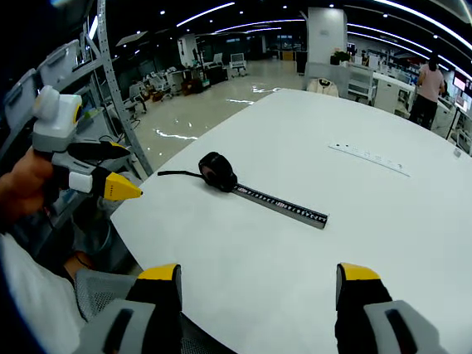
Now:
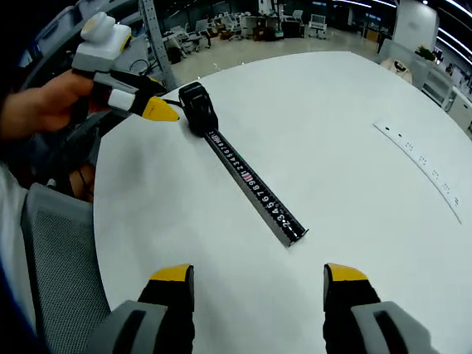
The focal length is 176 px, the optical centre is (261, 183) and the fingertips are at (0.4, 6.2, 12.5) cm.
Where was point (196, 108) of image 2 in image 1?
[219, 173]
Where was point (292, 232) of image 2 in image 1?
[322, 219]
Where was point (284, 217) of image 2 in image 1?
[314, 215]
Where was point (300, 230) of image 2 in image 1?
[325, 217]
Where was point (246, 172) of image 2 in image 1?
[278, 202]
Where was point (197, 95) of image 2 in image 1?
[221, 163]
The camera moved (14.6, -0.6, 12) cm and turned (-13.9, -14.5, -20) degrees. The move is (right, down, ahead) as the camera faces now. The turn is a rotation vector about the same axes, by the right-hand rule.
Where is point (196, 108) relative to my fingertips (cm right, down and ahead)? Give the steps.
Match in image 1: (219, 173)
Lens distortion: too large to triangulate
Estimated depth: about 25.4 cm
Right of the camera: about -10.7 cm
Down from the camera: about -12.3 cm
Offset = (right, down, depth) - fingertips = (-10.7, -12.3, 25.4) - (0.4, 6.2, 12.5) = (-11.1, -18.5, 12.9) cm
Is that point where the fingertips would close? no
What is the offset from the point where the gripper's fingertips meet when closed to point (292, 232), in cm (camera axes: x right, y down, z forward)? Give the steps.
Match in image 1: (322, 219)
Lens distortion: small
Corrected for the turn = (322, 219) rotated by (13.9, 14.5, 20) degrees = (363, 206)
Shift in x = 363 - 292 = 71 px
Pixels from centre = 363 - 261 = 102 px
Depth = (focal length * move right - pixels from centre * move ahead) / shift = (176 * 14.6 - 102 * 12) / 71 = (2569.6 - 1224) / 71 = 1345.6 / 71 = 19.0 cm
Right of the camera: about 3.5 cm
Down from the camera: about 5.4 cm
Offset = (right, down, depth) - fingertips = (3.5, 5.4, 19.0) - (0.4, 6.2, 12.5) = (3.1, -0.8, 6.5) cm
Is that point where the fingertips would close? no
